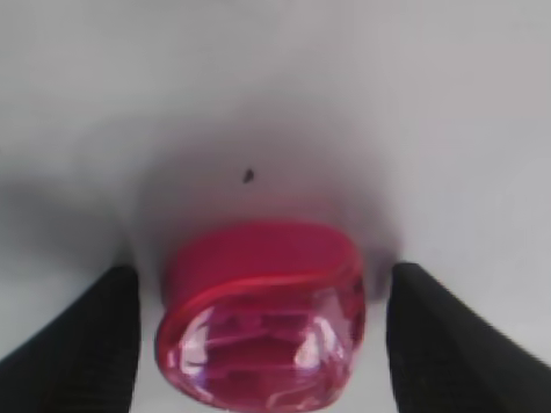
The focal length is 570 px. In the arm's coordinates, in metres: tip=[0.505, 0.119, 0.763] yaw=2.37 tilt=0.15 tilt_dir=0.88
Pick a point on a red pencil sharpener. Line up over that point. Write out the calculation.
Red pencil sharpener: at (260, 333)
Spot straight below the gripper: (263, 305)
Error right in the image ≈ -0.001 m
Error up in the image ≈ 0.007 m, after correcting for the viewing angle (in raw pixels, the point is below the landing spot)
Image right, in the arm's axes = (cos(yaw), sin(yaw)) = (cos(2.37), sin(2.37)) = (-0.717, 0.697)
Image up, in the arm's axes = (-sin(yaw), cos(yaw)) = (-0.697, -0.717)
Move = error right * image right + error up * image up = -0.001 * (-0.717, 0.697) + 0.007 * (-0.697, -0.717) = (-0.004, -0.006) m
Target = tip + move = (0.505, 0.119) + (-0.004, -0.006) = (0.501, 0.113) m
Distance to move = sqrt((-0.004)^2 + (-0.006)^2) = 0.007 m
Lined up before moving (within 0.02 m)? 0.007 < 0.02, so yes
